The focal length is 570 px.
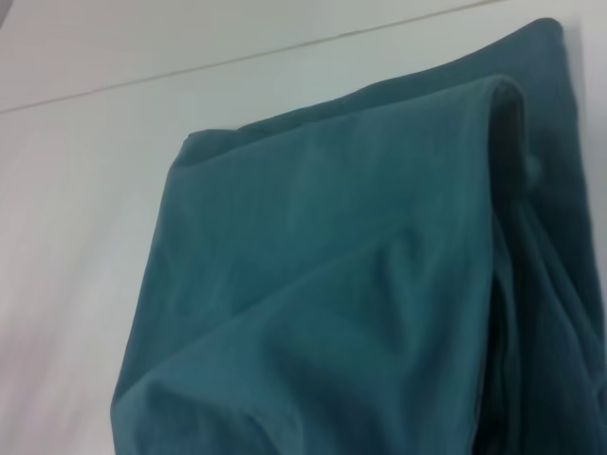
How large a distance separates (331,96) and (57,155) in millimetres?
305

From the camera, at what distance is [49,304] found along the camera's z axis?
45.4 centimetres

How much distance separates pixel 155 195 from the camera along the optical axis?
43.6cm

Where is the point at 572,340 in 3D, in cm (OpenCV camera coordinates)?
(10.6, 4.5, 23.3)

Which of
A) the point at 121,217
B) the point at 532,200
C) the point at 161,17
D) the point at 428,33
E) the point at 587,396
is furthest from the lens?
the point at 161,17

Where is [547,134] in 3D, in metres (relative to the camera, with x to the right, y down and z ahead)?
(0.115, -0.046, 0.280)

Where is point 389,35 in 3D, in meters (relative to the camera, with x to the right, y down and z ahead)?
(0.051, -0.124, 0.369)

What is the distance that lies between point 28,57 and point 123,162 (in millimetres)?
306

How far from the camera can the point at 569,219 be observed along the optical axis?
258mm

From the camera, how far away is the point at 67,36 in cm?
64.4

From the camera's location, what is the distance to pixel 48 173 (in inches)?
21.29

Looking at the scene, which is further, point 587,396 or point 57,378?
point 57,378

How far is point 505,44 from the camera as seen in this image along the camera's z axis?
31.5 centimetres

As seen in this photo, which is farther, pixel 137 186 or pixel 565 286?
pixel 137 186

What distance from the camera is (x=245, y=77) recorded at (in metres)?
0.43

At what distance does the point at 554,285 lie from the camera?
0.25 m

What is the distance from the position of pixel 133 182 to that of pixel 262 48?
14.6 cm

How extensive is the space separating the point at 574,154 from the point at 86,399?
0.33 metres

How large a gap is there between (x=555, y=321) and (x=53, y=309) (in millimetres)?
367

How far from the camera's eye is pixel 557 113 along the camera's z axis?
0.28m

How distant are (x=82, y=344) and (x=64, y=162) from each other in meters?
0.20

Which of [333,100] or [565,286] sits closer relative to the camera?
[565,286]

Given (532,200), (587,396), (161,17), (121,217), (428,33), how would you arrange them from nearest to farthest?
(587,396) → (532,200) → (428,33) → (121,217) → (161,17)
